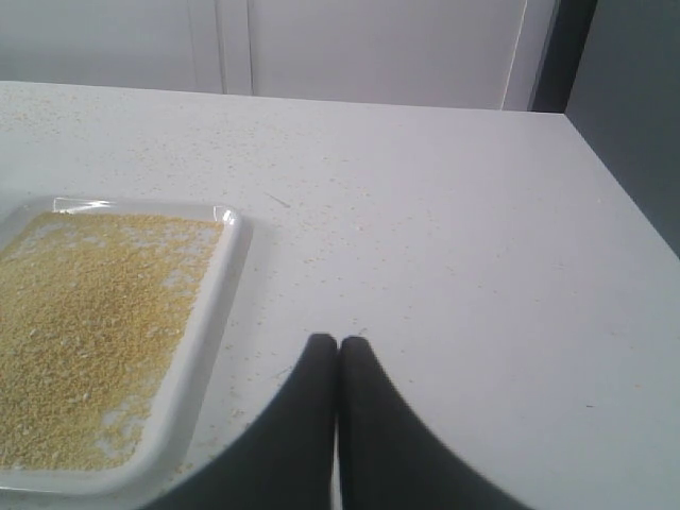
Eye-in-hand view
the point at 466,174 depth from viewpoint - 56 centimeters
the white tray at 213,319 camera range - 37 centimeters
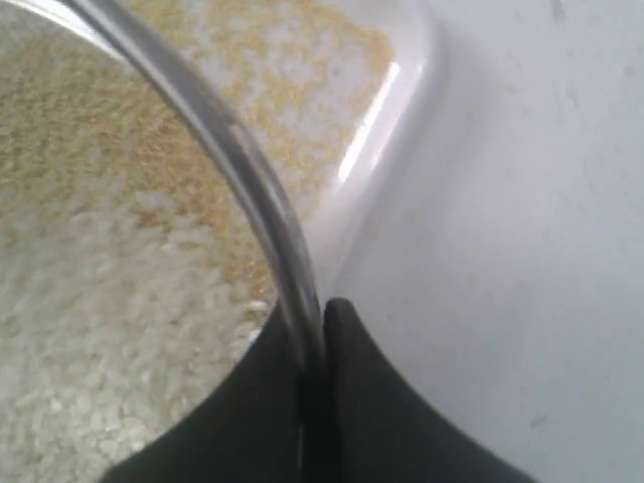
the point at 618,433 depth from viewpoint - 20 centimeters
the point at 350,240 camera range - 20 centimeters
